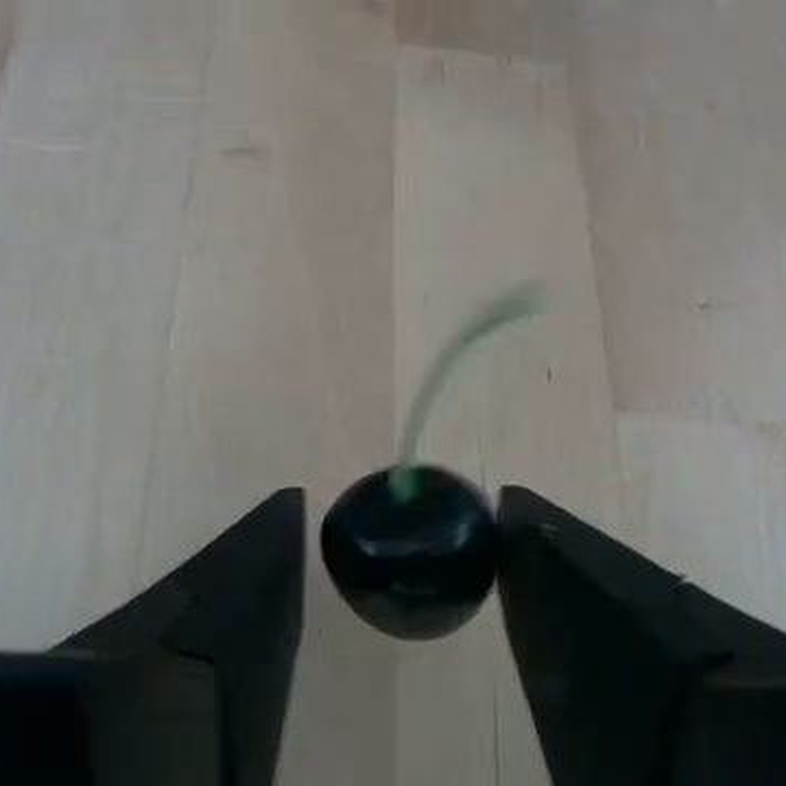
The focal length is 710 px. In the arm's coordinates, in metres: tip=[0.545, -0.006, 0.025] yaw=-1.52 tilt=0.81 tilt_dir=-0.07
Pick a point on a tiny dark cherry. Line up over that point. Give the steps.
Tiny dark cherry: pixel (409, 562)
Where the gripper would land: (390, 524)
Offset right in the picture ≈ 0.000 m
Offset up in the picture ≈ -0.009 m
Picture right, in the arm's axes = (cos(yaw), sin(yaw)) = (cos(-1.52), sin(-1.52)) = (0.051, -0.999)
Picture up, in the arm's axes = (-sin(yaw), cos(yaw)) = (0.999, 0.051)
Move = offset right × picture right + offset up × picture up = 0.000 × (0.051, -0.999) + (-0.009) × (0.999, 0.051) = (-0.009, 0.000) m
New position = tip + move = (0.545, -0.006) + (-0.009, 0.000) = (0.536, -0.006) m
Distance to move = √((-0.009)² + 0.000²) = 0.009 m
Lined up to begin with (within 0.02 m)? 0.009 < 0.02, so yes
